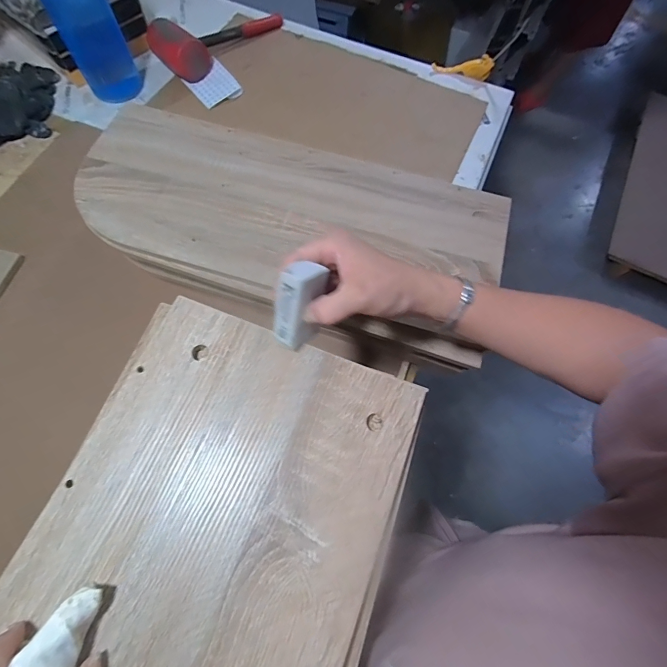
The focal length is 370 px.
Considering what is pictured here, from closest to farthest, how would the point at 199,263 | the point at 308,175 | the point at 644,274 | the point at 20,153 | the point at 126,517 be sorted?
the point at 126,517, the point at 199,263, the point at 308,175, the point at 20,153, the point at 644,274

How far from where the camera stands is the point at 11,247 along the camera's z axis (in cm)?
59.0

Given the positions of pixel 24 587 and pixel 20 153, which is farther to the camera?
pixel 20 153

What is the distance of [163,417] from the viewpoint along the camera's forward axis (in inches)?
11.64

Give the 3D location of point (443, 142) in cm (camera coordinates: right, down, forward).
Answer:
(22.9, -39.6, 76.5)

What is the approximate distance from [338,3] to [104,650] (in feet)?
6.243

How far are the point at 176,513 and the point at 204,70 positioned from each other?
0.887m

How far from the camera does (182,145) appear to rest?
1.764ft

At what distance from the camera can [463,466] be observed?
1535 millimetres

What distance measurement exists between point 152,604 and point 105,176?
521 millimetres

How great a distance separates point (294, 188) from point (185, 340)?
0.975ft

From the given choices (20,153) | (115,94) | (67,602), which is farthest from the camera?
(115,94)

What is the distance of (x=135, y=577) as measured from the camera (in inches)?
10.03

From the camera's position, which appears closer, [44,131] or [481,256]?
[481,256]

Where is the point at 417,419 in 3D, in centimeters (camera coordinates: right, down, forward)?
(6.9, 7.1, 30.3)

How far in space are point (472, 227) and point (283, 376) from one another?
35.1 cm

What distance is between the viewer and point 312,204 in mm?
509

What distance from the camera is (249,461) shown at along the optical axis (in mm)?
288

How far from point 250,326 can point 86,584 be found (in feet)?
0.703

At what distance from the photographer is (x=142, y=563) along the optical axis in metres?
0.257

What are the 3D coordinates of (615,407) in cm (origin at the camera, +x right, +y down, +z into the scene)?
(21.3, 5.6, 27.9)

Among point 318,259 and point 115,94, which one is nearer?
point 318,259

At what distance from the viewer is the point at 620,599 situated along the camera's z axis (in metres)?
0.180
